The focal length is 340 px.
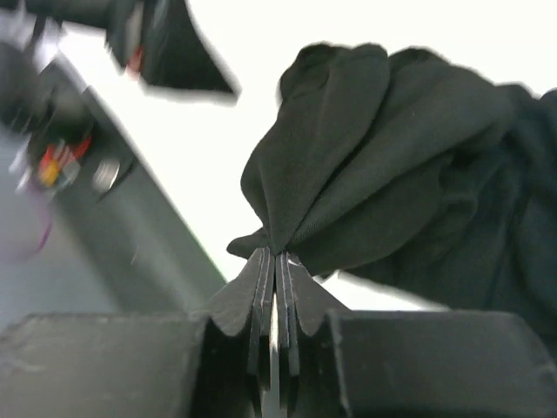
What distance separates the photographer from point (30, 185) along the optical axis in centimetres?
45.0

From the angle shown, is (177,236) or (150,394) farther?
(177,236)

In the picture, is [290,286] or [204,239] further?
[204,239]

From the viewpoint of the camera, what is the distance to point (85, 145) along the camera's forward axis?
0.43 m

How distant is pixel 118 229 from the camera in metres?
0.41

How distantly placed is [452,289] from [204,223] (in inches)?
10.21

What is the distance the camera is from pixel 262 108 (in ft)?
1.27

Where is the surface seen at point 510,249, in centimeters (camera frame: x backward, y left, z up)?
(-28.7, -19.8, -3.5)

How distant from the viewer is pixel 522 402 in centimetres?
2.9

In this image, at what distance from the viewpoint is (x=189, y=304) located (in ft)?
1.25

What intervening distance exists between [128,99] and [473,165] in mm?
397

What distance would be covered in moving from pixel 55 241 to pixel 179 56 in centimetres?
32.2

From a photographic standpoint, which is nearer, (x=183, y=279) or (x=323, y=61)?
(x=323, y=61)

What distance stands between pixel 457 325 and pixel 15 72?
412 mm

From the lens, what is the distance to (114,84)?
43.8cm

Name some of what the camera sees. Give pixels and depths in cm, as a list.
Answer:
- fabric [383, 148]: 18.6 cm

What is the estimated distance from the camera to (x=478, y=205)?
29.8 centimetres

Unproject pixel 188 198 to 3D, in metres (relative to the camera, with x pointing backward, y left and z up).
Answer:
(-0.396, 0.102, 0.011)
